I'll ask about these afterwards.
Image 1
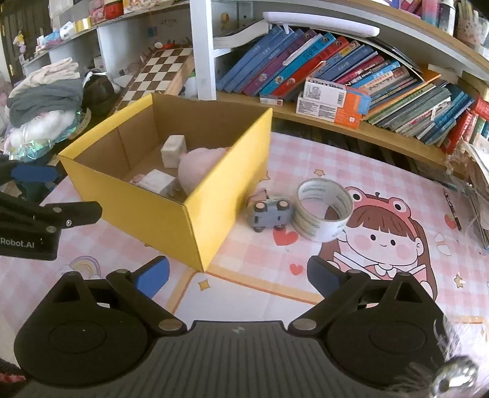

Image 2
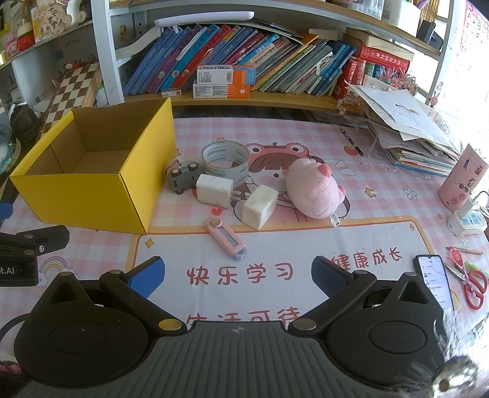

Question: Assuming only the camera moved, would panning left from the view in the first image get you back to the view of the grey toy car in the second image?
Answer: no

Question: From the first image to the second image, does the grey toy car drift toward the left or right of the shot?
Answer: left

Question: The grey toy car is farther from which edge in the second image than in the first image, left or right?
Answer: right

